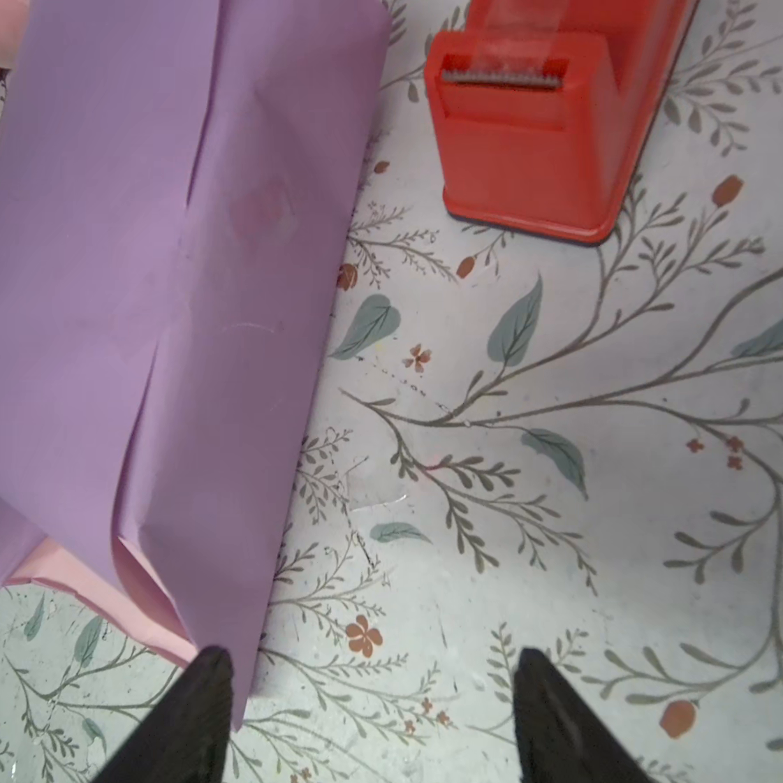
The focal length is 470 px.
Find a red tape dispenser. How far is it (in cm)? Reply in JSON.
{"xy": [546, 85], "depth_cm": 11.2}
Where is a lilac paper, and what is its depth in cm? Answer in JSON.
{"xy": [127, 382], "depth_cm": 14.1}
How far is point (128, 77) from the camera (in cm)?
15.4
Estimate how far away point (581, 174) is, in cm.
13.2
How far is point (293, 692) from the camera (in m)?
0.188
